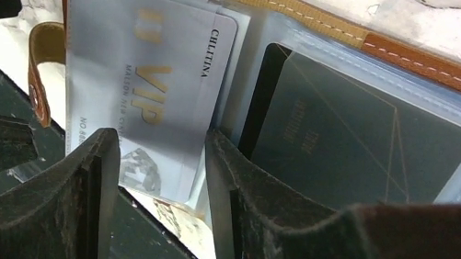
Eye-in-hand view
The horizontal direction the pale credit card @ (149, 40) must move in the image to reach the dark grey credit card @ (350, 144) is right.
Toward the wallet, the pale credit card @ (149, 40) must move in the image in this vertical direction: down.
For the wallet to get to the pale credit card @ (149, 40), it must be dragged across the image to the left.
